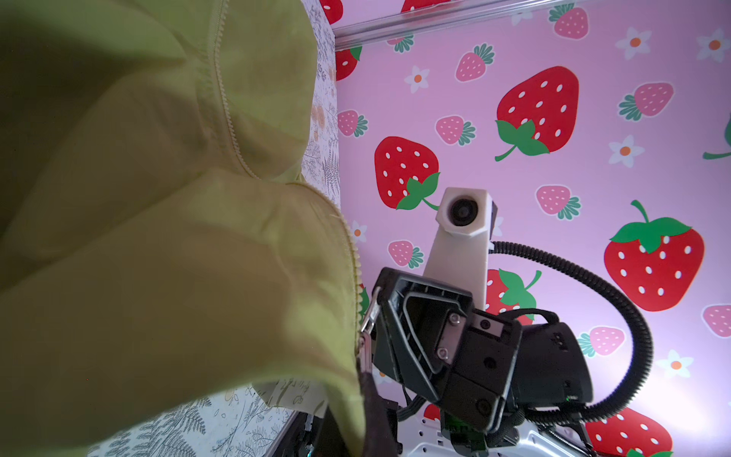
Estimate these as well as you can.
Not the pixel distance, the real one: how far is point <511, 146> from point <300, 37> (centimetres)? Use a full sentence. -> As the crow flies, point <511, 146> to point <300, 37> is 56.4 cm.
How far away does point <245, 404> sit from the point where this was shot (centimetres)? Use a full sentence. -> In this image, the depth of point <245, 404> is roughly 29.1 cm.
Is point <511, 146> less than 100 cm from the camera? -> Yes.
